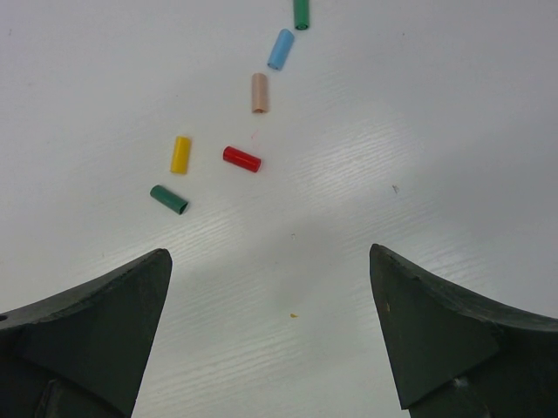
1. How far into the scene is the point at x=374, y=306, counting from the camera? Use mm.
approximately 275 mm
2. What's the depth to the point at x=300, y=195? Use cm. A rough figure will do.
approximately 28 cm
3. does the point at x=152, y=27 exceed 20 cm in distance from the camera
yes
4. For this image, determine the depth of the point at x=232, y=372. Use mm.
approximately 282 mm
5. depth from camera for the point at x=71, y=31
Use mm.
approximately 298 mm
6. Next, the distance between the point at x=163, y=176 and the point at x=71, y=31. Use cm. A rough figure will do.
approximately 15 cm
